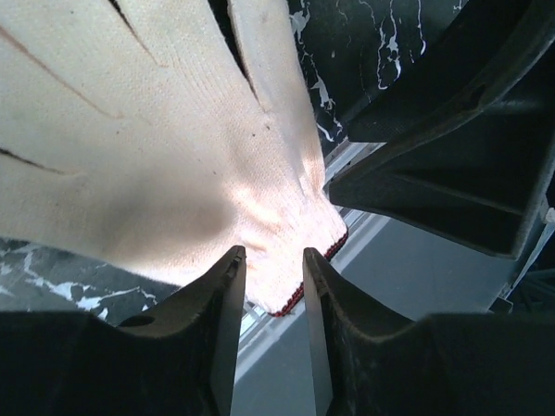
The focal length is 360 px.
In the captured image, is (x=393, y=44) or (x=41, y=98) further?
(x=393, y=44)

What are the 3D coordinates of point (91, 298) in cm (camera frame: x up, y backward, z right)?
(-4.0, -16.0, -8.3)

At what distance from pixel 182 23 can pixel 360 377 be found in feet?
0.410

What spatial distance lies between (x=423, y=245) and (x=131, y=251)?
0.297 metres

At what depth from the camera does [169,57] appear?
13.1cm

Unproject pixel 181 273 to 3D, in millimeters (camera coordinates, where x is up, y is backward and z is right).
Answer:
(-30, -163, -43)

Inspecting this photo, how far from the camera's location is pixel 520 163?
0.409 feet

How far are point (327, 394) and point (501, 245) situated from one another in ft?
0.333

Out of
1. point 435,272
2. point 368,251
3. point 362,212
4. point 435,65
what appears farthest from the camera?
point 435,272

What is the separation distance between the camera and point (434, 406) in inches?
1.28

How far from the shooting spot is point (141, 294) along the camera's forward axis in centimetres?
17.6

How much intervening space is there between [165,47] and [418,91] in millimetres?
121

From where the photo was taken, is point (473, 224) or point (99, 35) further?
point (473, 224)

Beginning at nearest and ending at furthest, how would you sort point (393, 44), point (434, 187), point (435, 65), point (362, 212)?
point (434, 187) < point (435, 65) < point (393, 44) < point (362, 212)

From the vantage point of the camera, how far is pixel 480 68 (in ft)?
0.535

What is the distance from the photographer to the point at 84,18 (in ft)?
0.363

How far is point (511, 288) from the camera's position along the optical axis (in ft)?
2.284

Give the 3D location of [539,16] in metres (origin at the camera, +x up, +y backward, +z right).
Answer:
(0.050, -0.094, 0.068)

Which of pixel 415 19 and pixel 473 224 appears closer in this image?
pixel 473 224

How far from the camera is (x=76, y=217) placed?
132mm

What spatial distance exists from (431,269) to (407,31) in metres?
0.259

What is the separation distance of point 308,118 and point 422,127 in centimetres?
6.9

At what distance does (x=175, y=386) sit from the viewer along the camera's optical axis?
0.057 metres
